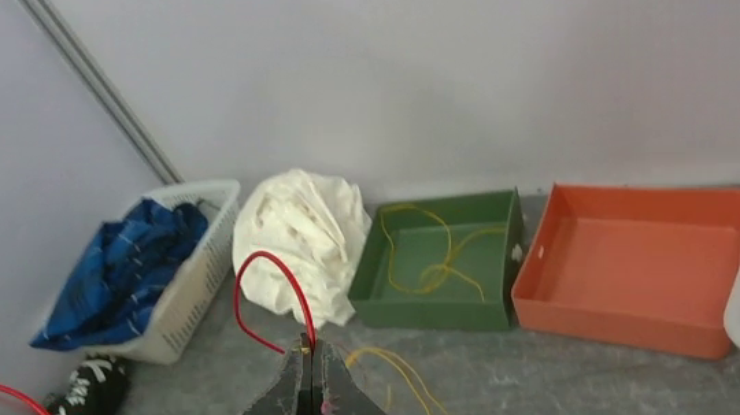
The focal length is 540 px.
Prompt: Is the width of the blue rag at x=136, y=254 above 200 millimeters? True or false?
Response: False.

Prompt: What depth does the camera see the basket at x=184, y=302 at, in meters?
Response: About 0.812 meters.

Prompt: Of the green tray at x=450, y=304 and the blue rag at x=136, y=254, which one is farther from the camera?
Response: The blue rag.

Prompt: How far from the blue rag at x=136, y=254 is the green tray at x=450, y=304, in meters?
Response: About 0.433 meters.

